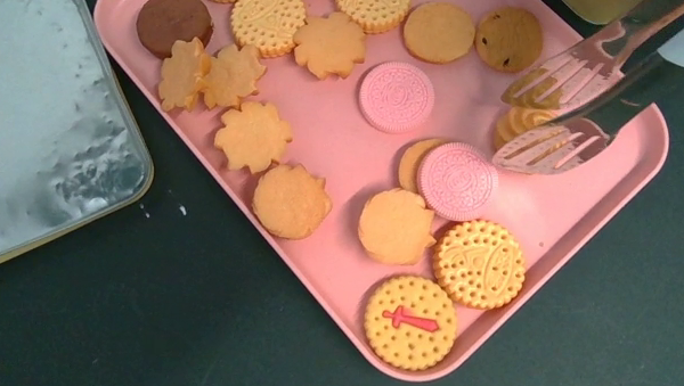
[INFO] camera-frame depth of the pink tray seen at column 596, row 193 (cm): 28.1
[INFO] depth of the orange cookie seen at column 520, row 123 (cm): 25.3
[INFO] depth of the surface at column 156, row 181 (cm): 28.7
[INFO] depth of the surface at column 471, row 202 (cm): 26.9
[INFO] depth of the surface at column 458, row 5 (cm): 31.1
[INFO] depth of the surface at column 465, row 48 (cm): 29.9
